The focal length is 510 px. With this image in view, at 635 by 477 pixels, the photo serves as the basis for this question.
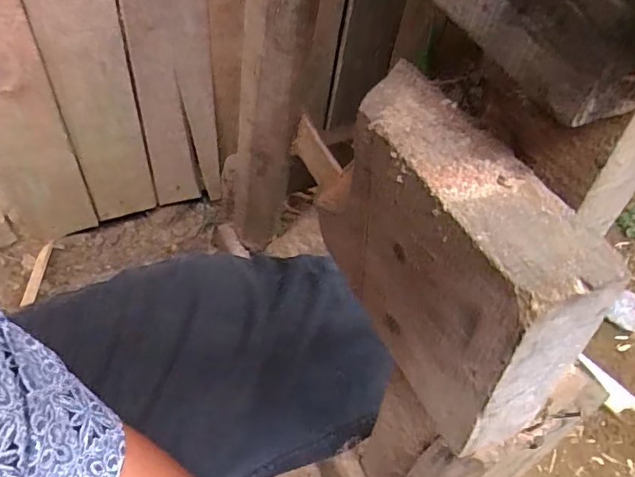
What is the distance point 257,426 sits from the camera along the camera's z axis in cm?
45.1

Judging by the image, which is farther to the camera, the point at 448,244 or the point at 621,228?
the point at 621,228

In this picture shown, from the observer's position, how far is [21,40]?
50.8 cm

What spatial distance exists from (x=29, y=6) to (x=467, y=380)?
1.710 feet

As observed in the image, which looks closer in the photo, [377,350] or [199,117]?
[377,350]

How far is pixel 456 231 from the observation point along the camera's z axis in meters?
0.176

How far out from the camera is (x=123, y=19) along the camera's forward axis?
54.7cm

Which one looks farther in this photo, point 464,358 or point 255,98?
point 255,98

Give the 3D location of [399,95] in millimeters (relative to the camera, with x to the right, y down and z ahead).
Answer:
(36, -63, 228)

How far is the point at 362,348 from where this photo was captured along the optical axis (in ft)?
1.778

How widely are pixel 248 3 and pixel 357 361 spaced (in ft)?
1.168

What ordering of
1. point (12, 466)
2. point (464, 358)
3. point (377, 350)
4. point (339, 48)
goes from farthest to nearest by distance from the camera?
point (339, 48) > point (377, 350) > point (12, 466) > point (464, 358)

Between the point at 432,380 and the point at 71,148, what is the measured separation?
563 mm

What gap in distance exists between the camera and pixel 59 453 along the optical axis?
238 millimetres

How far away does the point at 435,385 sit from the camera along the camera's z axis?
0.231 meters

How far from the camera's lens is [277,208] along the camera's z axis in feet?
1.976

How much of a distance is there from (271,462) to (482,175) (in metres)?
0.371

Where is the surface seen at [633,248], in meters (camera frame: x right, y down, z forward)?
(0.541, 0.018, 0.885)

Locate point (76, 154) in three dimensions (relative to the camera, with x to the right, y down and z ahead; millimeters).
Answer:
(-303, -105, 640)

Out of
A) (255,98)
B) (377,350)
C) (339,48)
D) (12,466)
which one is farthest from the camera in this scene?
(339,48)

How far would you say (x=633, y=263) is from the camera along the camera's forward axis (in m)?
0.863

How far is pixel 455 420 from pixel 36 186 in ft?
1.990

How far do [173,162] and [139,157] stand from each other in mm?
53
